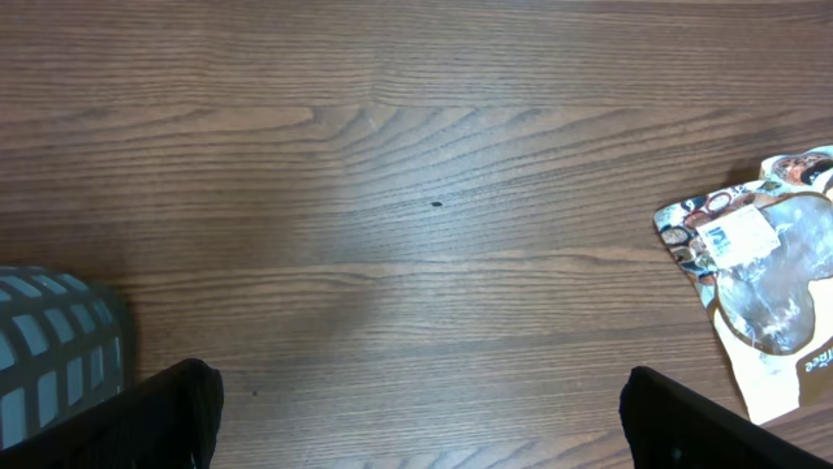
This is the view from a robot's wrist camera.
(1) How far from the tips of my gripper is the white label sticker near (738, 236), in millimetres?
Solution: 372 millimetres
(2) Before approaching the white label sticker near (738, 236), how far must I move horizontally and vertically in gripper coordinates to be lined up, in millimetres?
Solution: 268 millimetres to the right / 83 millimetres down
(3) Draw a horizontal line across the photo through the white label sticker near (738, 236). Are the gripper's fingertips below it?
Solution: yes
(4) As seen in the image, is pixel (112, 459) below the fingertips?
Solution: yes
